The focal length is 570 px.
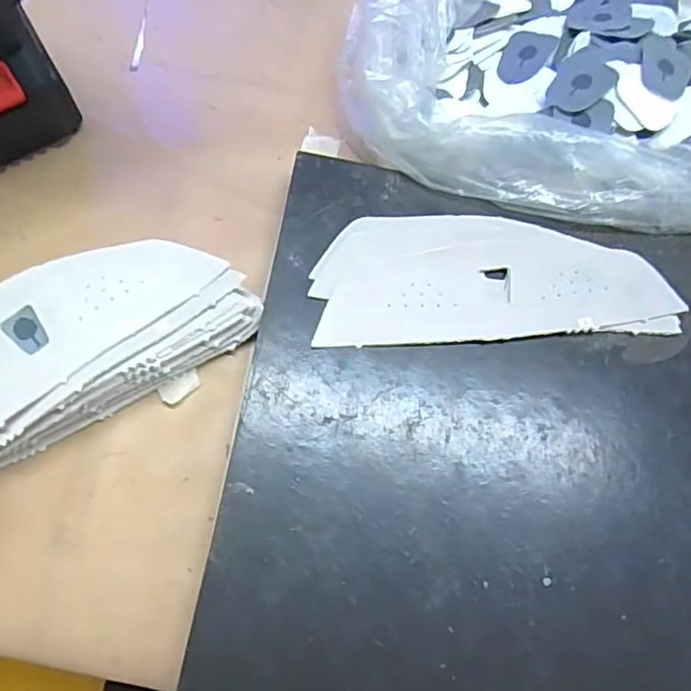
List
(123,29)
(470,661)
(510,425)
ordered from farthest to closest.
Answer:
(123,29) > (510,425) > (470,661)

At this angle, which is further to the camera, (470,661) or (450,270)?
(450,270)

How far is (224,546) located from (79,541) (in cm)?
8.2

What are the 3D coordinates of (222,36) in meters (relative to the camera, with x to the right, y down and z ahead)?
(-0.085, -0.208, 0.411)

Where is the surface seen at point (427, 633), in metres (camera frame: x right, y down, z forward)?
(0.041, 0.144, 0.273)

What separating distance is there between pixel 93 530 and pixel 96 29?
12.91 inches

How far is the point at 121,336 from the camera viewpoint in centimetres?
29.4

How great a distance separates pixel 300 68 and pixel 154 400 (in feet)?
0.798

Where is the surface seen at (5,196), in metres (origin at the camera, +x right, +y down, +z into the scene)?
(-0.214, -0.091, 0.366)

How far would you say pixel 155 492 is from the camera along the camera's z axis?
30.7 cm

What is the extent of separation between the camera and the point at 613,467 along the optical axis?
0.304 m

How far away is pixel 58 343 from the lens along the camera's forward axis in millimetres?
287

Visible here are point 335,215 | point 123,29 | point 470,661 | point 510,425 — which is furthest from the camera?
point 123,29

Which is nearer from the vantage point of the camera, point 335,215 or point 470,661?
point 470,661

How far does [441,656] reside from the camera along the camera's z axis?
0.885ft

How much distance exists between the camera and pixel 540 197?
337 mm

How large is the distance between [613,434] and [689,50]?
244 millimetres

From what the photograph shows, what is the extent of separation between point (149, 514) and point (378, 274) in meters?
0.183

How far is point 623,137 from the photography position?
356mm

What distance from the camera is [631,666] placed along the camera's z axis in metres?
0.269

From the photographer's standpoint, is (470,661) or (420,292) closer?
(470,661)

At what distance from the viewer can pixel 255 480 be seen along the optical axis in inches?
11.52

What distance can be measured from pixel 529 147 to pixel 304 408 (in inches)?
7.65
